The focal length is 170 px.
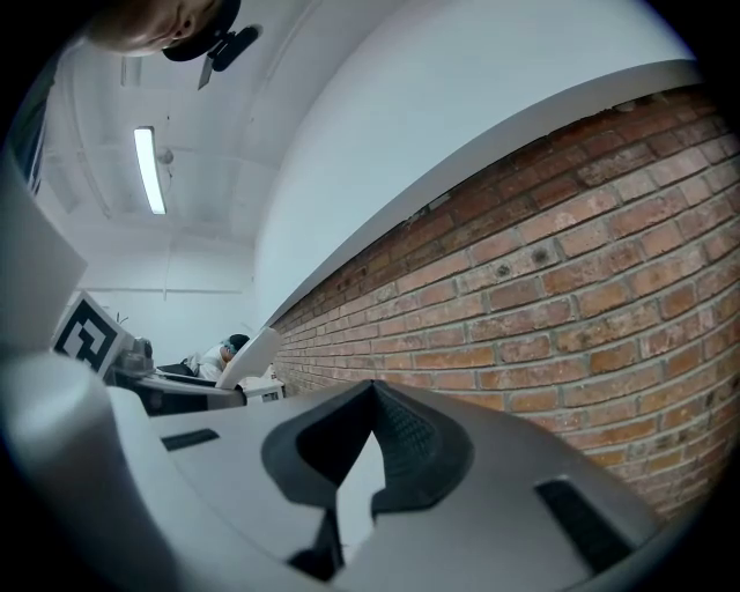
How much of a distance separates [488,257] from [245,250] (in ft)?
12.06

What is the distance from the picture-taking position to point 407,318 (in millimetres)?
530

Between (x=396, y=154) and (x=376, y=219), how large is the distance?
7.10 inches

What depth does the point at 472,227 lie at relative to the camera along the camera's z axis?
1.255 ft

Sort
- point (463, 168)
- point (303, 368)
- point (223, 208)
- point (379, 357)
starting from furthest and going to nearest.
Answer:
point (223, 208) → point (303, 368) → point (379, 357) → point (463, 168)

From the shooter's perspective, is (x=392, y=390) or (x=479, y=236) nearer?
(x=392, y=390)

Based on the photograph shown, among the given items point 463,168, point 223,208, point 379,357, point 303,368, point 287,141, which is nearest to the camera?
point 463,168

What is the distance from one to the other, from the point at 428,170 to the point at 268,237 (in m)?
1.86

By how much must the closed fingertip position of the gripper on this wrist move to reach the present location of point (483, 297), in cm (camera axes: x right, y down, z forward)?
(26.7, -4.8, 26.0)

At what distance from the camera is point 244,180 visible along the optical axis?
170.3 centimetres

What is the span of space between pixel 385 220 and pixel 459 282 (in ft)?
0.86

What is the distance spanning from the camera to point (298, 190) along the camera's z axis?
0.96m

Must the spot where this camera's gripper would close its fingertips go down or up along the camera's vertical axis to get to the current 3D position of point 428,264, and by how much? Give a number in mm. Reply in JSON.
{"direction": "up", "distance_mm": 143}

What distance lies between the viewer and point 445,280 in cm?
44.0

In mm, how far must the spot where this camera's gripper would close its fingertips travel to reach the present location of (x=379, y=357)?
541

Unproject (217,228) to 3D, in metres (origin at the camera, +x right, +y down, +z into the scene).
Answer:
(-2.623, -1.150, 2.298)

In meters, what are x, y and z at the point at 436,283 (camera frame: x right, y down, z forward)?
(0.176, -0.033, 0.460)

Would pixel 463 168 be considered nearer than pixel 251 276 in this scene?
Yes

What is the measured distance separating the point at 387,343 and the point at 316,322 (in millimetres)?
594

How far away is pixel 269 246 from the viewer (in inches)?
62.23

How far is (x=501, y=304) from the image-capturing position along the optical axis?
337 millimetres

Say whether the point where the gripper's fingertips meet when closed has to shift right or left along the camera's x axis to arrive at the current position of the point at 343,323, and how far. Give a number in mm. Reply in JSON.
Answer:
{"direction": "left", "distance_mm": 123}

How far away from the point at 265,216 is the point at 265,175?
1.818ft

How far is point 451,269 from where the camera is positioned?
0.43 meters

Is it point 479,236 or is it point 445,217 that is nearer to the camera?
point 479,236

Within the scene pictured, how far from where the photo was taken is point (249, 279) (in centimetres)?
273.1

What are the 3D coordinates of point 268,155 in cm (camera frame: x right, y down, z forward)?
(-117.1, -159.4, 149.5)
